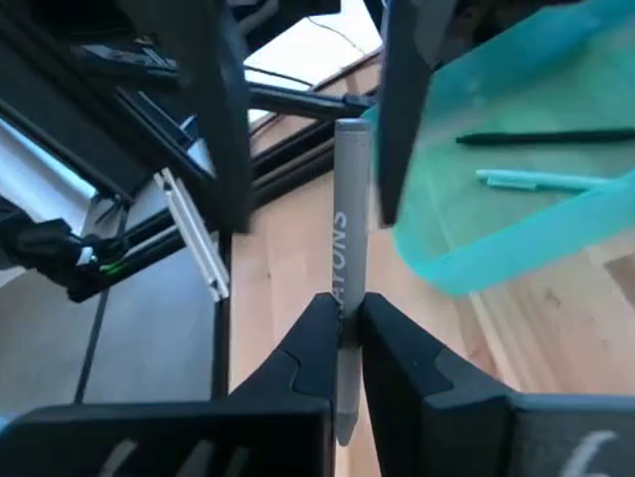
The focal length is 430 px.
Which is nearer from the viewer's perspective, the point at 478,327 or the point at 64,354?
the point at 478,327

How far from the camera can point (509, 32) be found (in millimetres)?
378

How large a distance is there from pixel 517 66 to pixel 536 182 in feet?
0.42

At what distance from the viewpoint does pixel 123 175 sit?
8.735 ft

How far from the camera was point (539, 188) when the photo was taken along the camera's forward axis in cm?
34.3

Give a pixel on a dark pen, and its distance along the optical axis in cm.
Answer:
(554, 135), 35.3 cm

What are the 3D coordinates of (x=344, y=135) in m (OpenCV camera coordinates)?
(0.006, -0.022, 0.091)

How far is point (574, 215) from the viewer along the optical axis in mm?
265

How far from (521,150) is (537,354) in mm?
180

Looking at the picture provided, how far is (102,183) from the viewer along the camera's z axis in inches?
103.29

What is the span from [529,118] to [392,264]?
0.18m

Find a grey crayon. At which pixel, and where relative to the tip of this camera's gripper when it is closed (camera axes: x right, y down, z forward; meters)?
[341,252], offset (-0.004, -0.016, -0.012)

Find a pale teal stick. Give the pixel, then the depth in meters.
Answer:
(541,179), 0.338 meters

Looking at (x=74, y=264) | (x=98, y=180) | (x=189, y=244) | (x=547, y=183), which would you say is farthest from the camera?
(x=98, y=180)

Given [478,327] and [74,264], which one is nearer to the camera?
[478,327]

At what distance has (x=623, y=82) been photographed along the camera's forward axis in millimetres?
354

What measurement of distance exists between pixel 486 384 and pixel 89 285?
0.64 metres

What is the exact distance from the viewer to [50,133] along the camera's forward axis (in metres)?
2.32

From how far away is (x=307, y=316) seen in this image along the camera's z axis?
0.09 metres

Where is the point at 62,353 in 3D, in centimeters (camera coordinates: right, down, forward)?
(-128.2, 57.6, 212.1)
